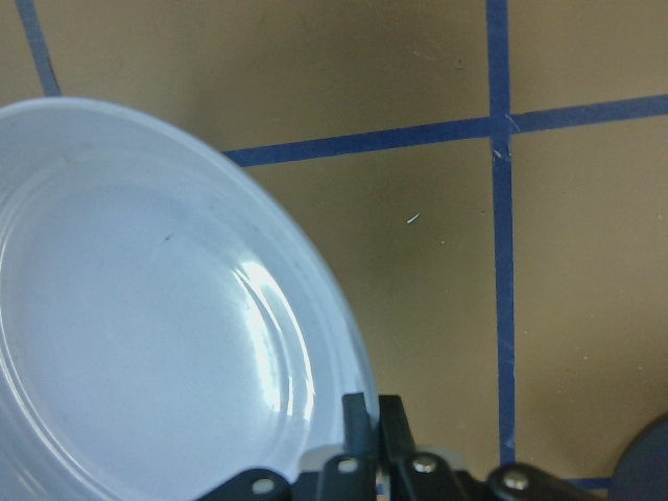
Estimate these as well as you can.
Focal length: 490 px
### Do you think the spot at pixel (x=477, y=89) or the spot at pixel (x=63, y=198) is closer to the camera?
the spot at pixel (x=63, y=198)

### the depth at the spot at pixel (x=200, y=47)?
around 25.1 cm

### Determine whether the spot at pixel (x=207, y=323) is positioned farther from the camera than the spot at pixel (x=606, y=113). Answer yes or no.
no

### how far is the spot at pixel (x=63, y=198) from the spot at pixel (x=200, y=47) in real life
around 12.3 cm

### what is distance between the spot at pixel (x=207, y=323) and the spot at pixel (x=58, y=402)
around 7.0 cm

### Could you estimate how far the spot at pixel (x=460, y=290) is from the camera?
around 28.0 cm

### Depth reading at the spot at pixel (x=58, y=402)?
around 18.6 cm

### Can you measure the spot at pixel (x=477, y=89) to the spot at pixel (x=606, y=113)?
around 6.5 cm

